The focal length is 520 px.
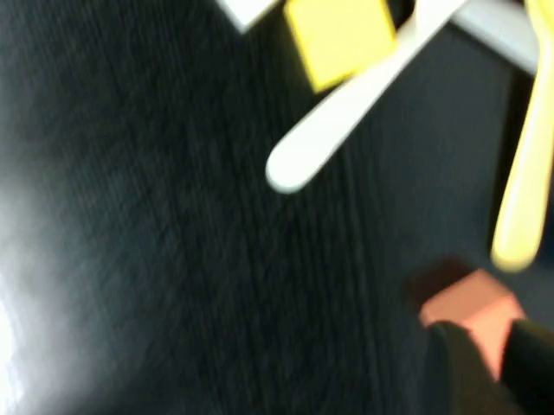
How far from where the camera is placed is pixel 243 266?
273mm

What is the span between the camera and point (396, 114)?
25.7 cm

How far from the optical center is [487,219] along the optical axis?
0.906 feet

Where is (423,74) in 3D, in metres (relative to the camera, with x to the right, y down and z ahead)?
(0.071, -0.069, 0.253)

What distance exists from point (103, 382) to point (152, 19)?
18.6 cm

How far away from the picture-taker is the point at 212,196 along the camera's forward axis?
264mm

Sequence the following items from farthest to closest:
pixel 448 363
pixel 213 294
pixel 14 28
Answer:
pixel 213 294
pixel 14 28
pixel 448 363

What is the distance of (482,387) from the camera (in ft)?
0.287

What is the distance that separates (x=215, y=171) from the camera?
0.854 ft

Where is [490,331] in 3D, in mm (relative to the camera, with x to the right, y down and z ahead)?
(104, 55, 256)

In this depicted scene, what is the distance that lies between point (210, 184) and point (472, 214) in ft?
0.446

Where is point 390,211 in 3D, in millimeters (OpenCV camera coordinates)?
(60, -4, 271)

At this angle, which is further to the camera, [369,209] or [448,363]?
[369,209]

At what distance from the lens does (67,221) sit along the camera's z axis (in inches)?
10.24

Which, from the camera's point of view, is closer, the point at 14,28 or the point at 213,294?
the point at 14,28

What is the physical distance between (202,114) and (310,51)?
59mm

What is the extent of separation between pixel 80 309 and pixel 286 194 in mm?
121

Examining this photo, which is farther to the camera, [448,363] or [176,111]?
[176,111]

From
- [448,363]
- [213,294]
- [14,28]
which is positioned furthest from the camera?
[213,294]

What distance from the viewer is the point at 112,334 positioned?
0.275 m

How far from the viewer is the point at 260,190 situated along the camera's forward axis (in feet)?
0.862

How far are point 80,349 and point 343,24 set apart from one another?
207 mm

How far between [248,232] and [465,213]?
11.3 centimetres
